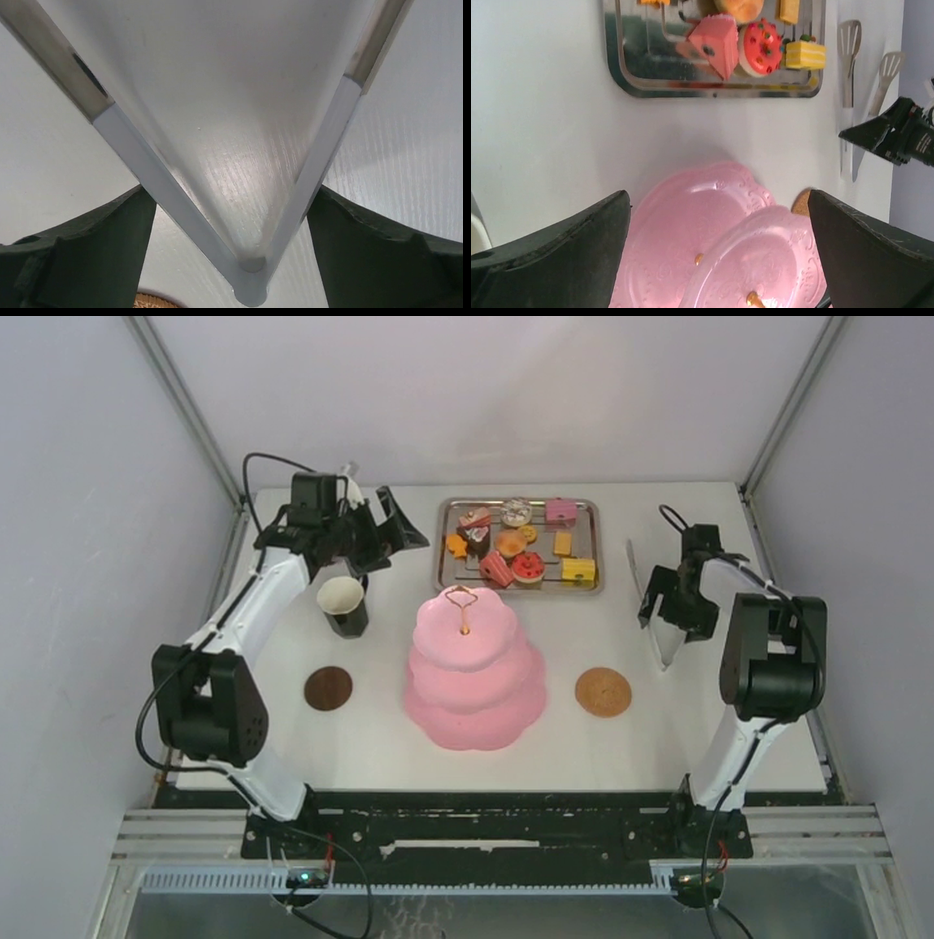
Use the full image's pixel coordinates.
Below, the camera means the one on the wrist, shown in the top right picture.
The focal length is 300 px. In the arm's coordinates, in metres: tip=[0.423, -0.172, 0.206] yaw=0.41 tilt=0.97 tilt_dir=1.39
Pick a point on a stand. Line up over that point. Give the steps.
Stand: at (704, 229)
Spot straight below the gripper: (596, 159)
Gap right in the image ≈ 0.127 m
Gap up in the image ≈ -0.101 m
Image right, in the arm's axes = (cos(yaw), sin(yaw)) = (cos(0.41), sin(0.41)) = (0.917, 0.399)
Image up, in the arm's axes = (-sin(yaw), cos(yaw)) = (-0.399, 0.917)
Move = gap right × image right + gap up × image up = 0.127 × (0.917, 0.399) + (-0.101) × (-0.399, 0.917) = (0.157, -0.042) m
Goal = tip + move = (0.423, -0.172) + (0.157, -0.042) = (0.580, -0.214) m
Length of the move = √(0.157² + (-0.042)²) = 0.163 m
Lined up to begin with (within 0.02 m)? 0.163 ≥ 0.02, so no
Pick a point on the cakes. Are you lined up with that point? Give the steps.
Cakes: at (759, 47)
Spot straight below the gripper: (596, 159)
Gap right in the image ≈ 0.191 m
Gap up in the image ≈ 0.128 m
Image right, in the arm's axes = (cos(yaw), sin(yaw)) = (cos(0.41), sin(0.41)) = (0.917, 0.399)
Image up, in the arm's axes = (-sin(yaw), cos(yaw)) = (-0.399, 0.917)
Move = gap right × image right + gap up × image up = 0.191 × (0.917, 0.399) + 0.128 × (-0.399, 0.917) = (0.124, 0.194) m
Goal = tip + move = (0.423, -0.172) + (0.124, 0.194) = (0.547, 0.022) m
Length of the move = √(0.124² + 0.194²) = 0.230 m
Lined up (within 0.02 m)? 0.230 ≥ 0.02, so no
